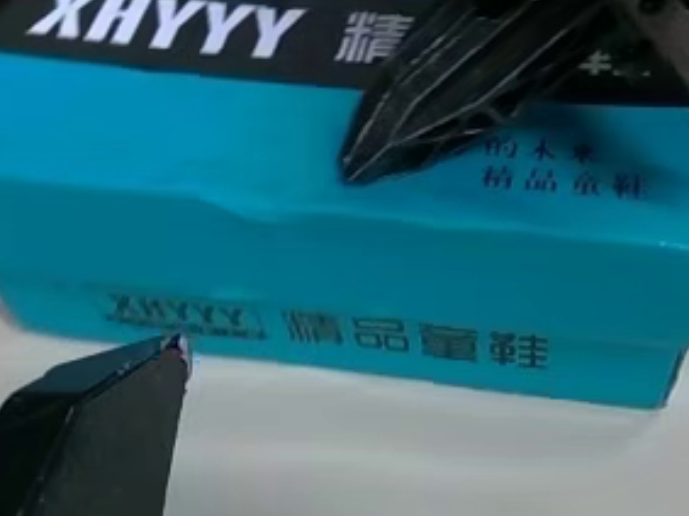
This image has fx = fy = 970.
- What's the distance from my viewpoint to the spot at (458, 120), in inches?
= 9.2
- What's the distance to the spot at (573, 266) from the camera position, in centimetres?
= 23.6
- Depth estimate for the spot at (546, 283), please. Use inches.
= 9.6
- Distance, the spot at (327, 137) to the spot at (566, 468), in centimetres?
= 12.0
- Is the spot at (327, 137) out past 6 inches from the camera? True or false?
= true
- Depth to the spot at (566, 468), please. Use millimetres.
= 279
